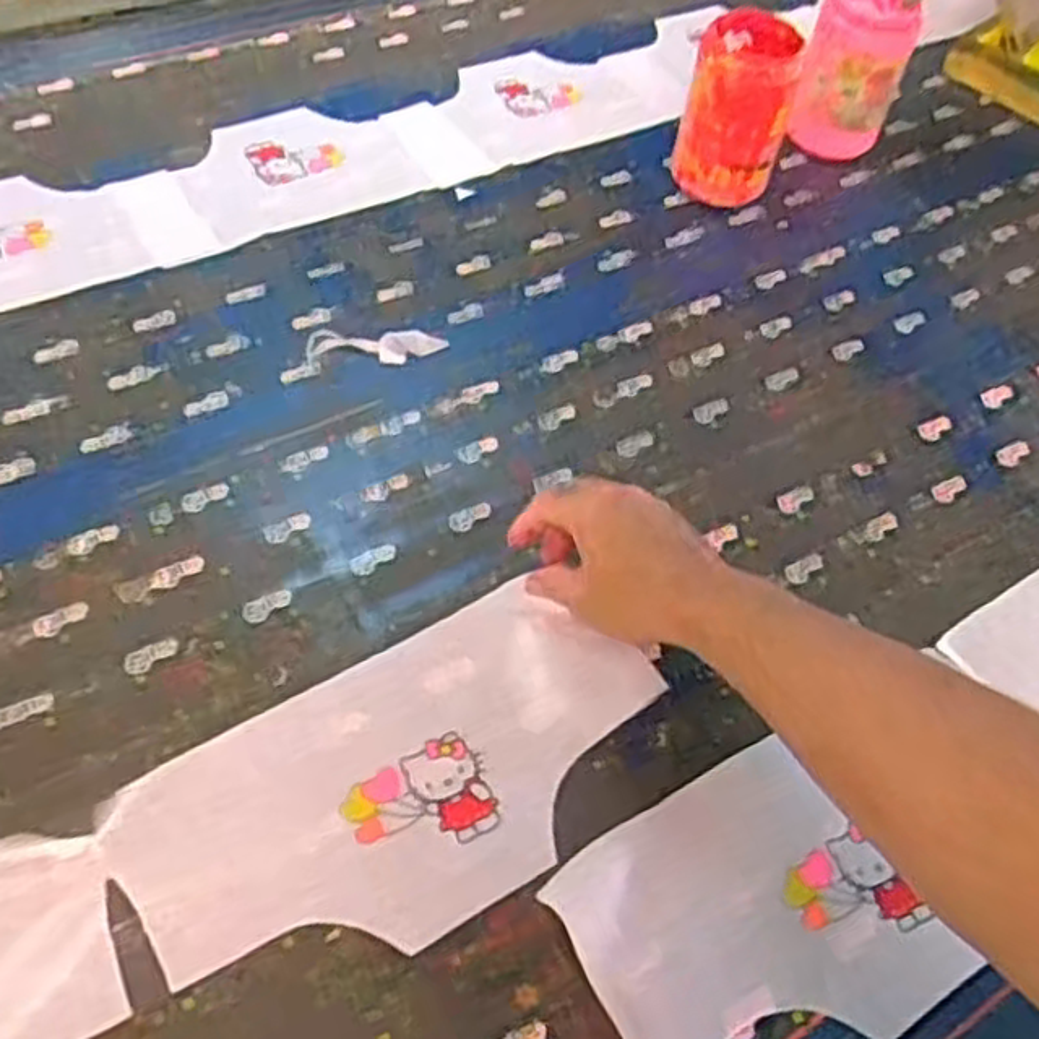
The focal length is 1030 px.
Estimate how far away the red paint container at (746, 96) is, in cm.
94.2
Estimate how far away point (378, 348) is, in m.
0.802
